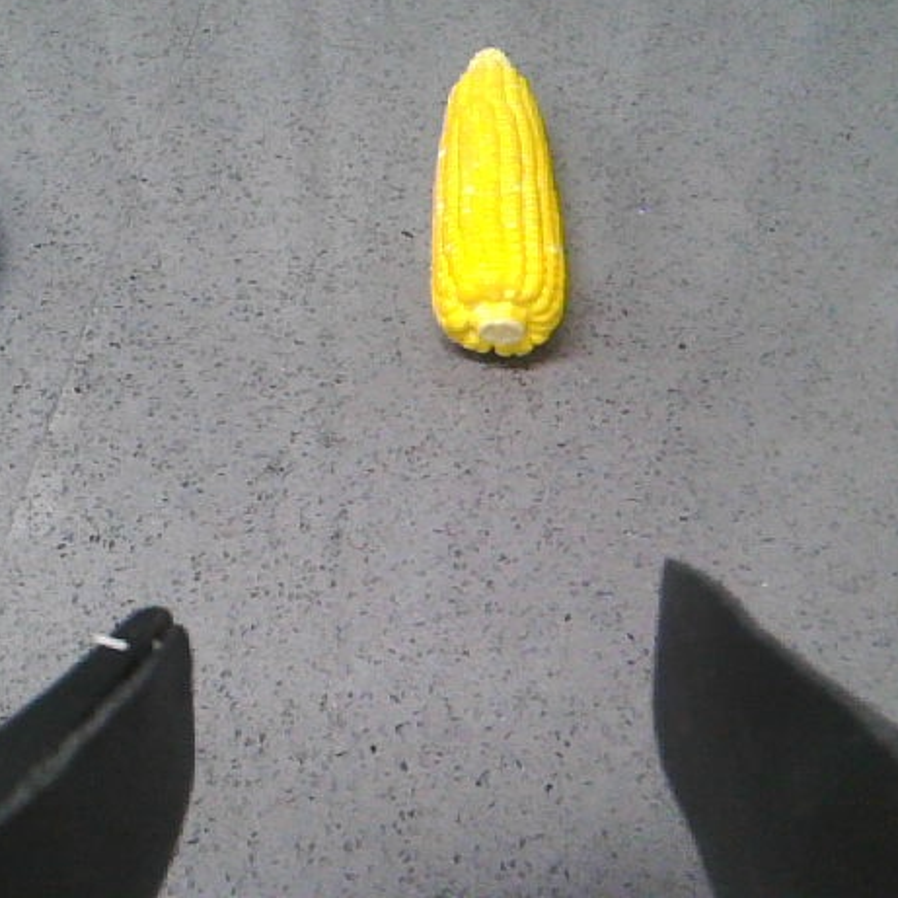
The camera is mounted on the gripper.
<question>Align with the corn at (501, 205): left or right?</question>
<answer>right</answer>
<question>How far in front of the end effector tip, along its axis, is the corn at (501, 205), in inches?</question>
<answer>10.7 in</answer>
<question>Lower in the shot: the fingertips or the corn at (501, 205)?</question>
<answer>the fingertips</answer>
